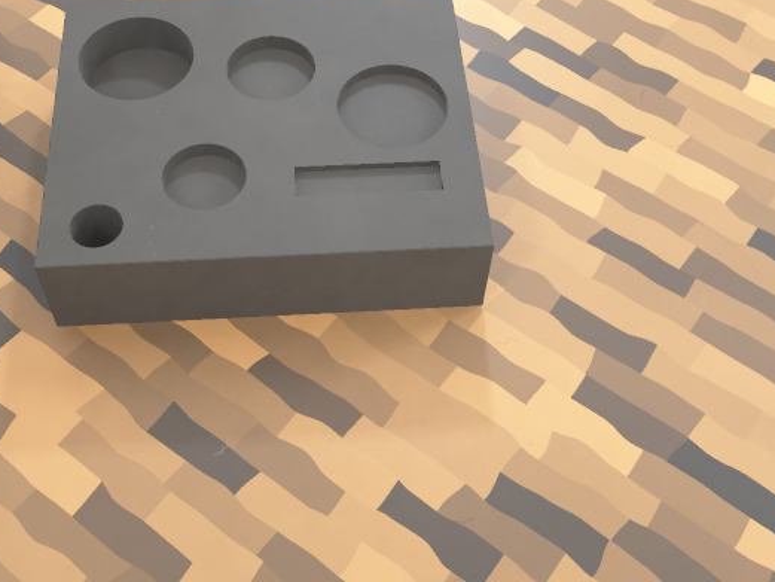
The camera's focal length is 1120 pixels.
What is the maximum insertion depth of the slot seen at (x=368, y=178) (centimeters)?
0.4
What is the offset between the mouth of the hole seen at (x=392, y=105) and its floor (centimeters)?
0.6
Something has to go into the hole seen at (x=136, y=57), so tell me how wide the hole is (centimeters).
5.4
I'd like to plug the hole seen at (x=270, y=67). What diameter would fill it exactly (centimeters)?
4.2
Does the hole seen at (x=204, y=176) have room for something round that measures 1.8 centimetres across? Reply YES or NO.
YES.
